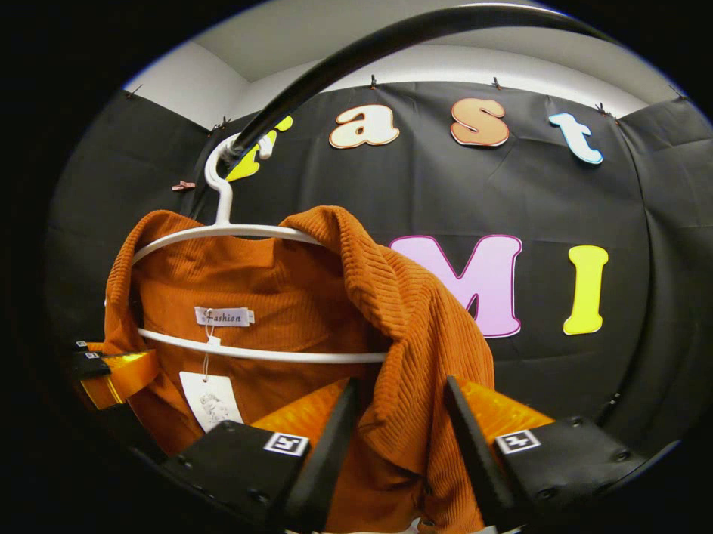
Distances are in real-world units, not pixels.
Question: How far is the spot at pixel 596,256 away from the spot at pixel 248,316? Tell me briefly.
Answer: Just about 795 millimeters.

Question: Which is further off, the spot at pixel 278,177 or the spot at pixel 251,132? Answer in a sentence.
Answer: The spot at pixel 278,177 lies farther out.

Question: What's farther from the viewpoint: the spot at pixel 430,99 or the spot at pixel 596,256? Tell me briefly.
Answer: The spot at pixel 430,99.

